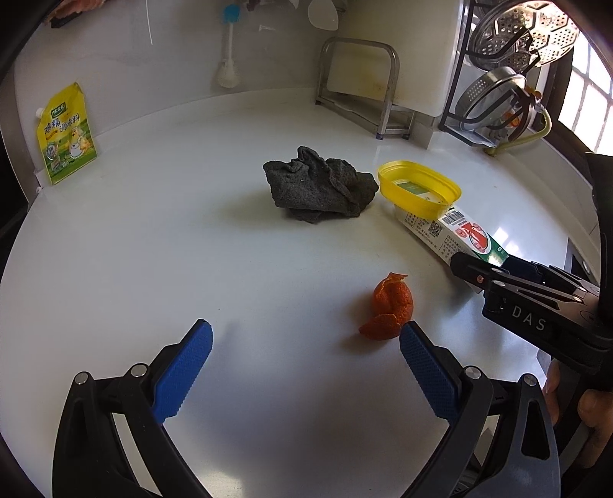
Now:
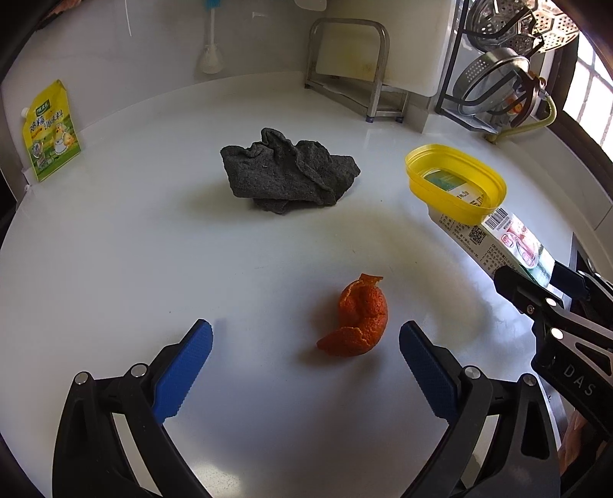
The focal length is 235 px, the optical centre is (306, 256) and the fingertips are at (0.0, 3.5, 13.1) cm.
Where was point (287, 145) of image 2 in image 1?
[321, 163]
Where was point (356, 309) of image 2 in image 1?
[388, 300]
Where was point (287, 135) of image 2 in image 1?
[319, 154]
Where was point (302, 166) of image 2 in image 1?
[334, 182]
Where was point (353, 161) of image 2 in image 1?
[372, 177]
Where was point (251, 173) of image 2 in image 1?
[292, 186]
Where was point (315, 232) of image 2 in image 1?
[344, 239]
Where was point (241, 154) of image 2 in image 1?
[283, 169]
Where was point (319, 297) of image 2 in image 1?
[351, 295]
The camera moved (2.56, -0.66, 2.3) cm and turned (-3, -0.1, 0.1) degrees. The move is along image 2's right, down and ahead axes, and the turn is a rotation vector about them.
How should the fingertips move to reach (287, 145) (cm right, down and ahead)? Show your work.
Match in image 1: (321, 163)
Lens distortion: small
With the camera's turn undone = (321, 163) rotated by (3, 0.1, -0.1) degrees = (322, 148)
Disparity in x = 322 − 287 = 35 px
Pixels from centre = 322 − 306 = 16 px
Depth = (focal length × move right − pixels from centre × move ahead) ÷ disparity = (235 × 2.56 − 16 × 2.3) ÷ 35 = (601.6 − 36.8) ÷ 35 = 564.8 ÷ 35 = 16.1 cm
Right of the camera ≈ -1.4 cm
Down from the camera ≈ -8.3 cm
From the fingertips = (right, down, depth) − fingertips = (-1.4, -8.3, 16.1) − (0.0, 3.5, 13.1) = (-1.4, -11.8, 3.0) cm
Between the fingers? no
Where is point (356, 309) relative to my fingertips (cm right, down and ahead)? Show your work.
Match in image 1: (388, 300)
Lens distortion: too large to triangulate
Depth ≈ 11.4 cm
Right of the camera = (x − centre x) × depth ÷ focal length = (356 − 306) × 11.4 ÷ 235 = 2.4 cm
Down from the camera = (y − centre y) × depth ÷ focal length = (309 − 256) × 11.4 ÷ 235 = 2.6 cm
From the fingertips = (right, down, depth) − fingertips = (2.4, 2.6, 11.4) − (0.0, 3.5, 13.1) = (2.4, -0.9, -1.7) cm
Between the fingers? maybe
